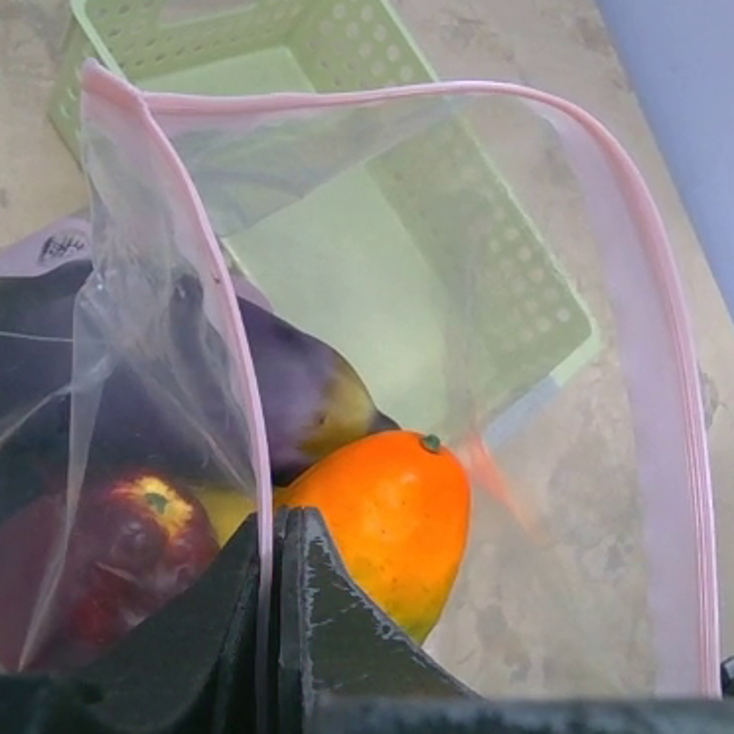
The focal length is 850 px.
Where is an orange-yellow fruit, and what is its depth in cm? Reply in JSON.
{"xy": [383, 486], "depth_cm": 23.4}
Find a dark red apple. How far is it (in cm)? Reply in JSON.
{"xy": [141, 549], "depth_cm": 21.9}
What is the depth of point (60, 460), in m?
0.233
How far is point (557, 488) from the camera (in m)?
0.572
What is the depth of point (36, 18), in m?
0.475
